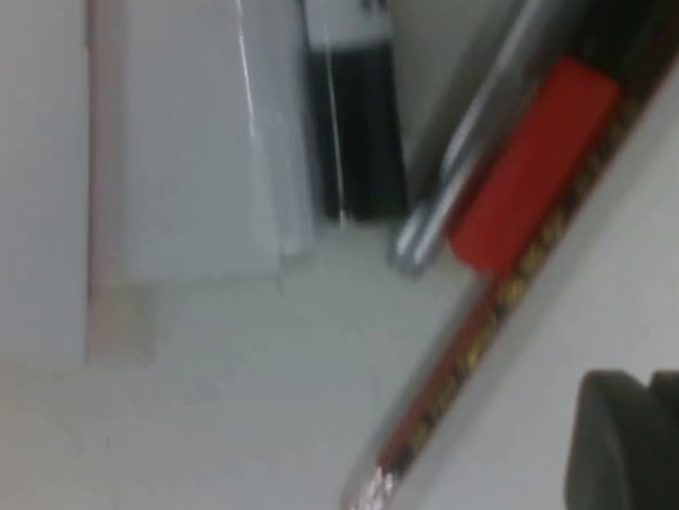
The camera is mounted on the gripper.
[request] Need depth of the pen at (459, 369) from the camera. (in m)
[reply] 0.19 metres
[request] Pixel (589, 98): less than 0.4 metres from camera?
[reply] Yes
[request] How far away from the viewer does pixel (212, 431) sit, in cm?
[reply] 21 centimetres
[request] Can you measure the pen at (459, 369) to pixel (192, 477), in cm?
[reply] 7 centimetres
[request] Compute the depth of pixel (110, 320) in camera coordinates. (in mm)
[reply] 203 millimetres
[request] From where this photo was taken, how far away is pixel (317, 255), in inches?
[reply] 8 inches
